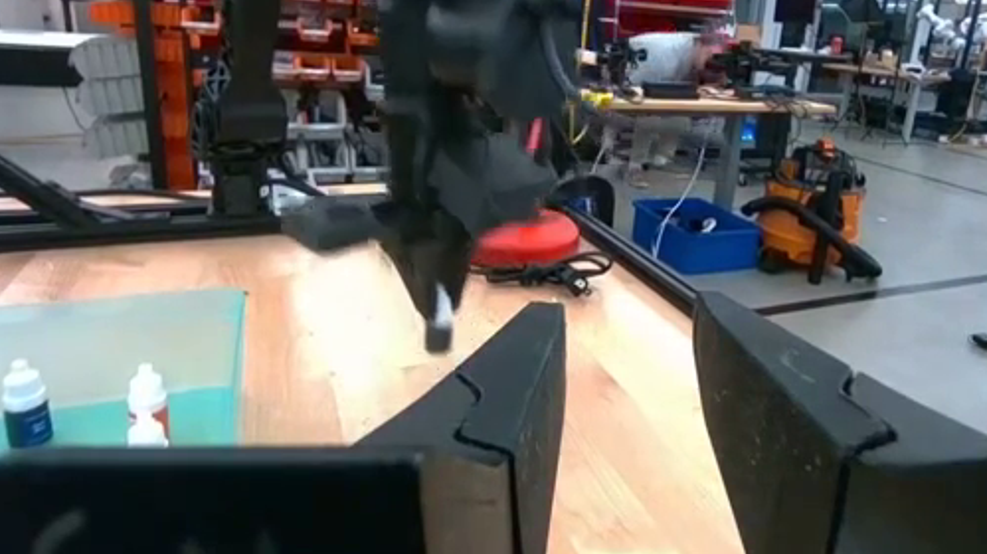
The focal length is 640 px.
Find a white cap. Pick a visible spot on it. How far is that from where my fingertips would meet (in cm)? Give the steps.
Where the fingertips would meet: pixel (630, 316), depth ≈ 10.9 cm
White cap: pixel (22, 382), depth ≈ 34.3 cm
Forward = object depth - fingertip depth = 34.3 - 10.9 = 23.4 cm
Right of the fingertips ≈ -30.6 cm
Down from the fingertips ≈ 7.6 cm
Straight-line distance = √(forward² + right² + down²) = √(23.4² + (-30.6)² + 7.6²) = 39.3 cm
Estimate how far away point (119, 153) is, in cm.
243.1
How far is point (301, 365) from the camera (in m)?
0.45
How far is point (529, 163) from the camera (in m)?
0.37
